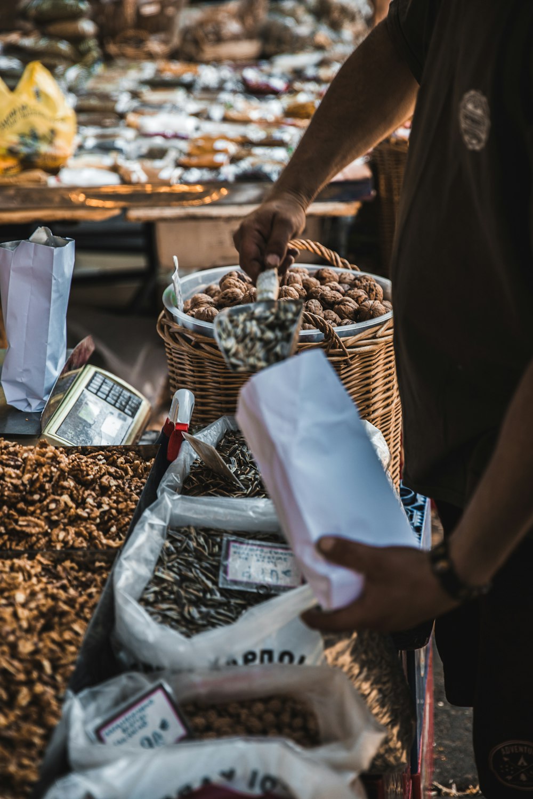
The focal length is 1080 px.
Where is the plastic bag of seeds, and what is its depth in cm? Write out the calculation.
Position in the image: (225, 714)
Endpoints: (65, 714), (371, 716)
Size in the image = sqrt((371 - 65)**2 + (716 - 714)**2) = 306 px
Actual size ~ 34.8 cm
Depth = focal length * actual size / size in the image = 1080 * 34.8 / 306 = 122.8 cm
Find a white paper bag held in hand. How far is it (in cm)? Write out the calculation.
Position in the image: (318, 470)
Endpoints: (280, 364), (361, 589)
Size in the image = sqrt((361 - 280)**2 + (589 - 364)**2) = 239 px
Actual size ~ 26.3 cm
Depth = focal length * actual size / size in the image = 1080 * 26.3 / 239 = 118.8 cm
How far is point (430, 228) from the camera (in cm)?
128.4
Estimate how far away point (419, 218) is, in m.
1.301
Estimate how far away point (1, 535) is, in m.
1.441
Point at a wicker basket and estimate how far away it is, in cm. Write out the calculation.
Position in the image: (344, 356)
Endpoints: (167, 356), (395, 378)
Size in the image = sqrt((395 - 167)**2 + (378 - 356)**2) = 229 px
Actual size ~ 36.4 cm
Depth = focal length * actual size / size in the image = 1080 * 36.4 / 229 = 171.7 cm
